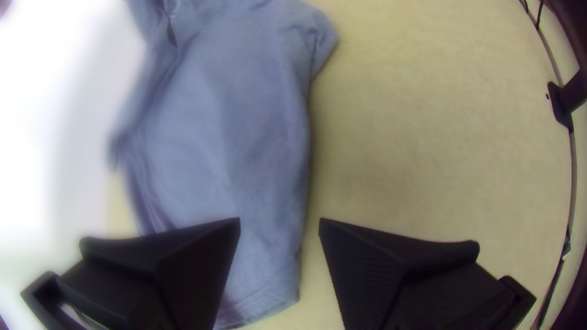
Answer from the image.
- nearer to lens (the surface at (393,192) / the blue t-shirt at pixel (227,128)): The surface at (393,192)
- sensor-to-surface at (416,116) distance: 134 mm
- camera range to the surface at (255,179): 183 mm
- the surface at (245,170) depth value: 190 mm
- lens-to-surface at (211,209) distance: 206 mm
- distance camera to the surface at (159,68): 273 mm
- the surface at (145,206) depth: 273 mm
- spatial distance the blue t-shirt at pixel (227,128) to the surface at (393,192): 163 mm
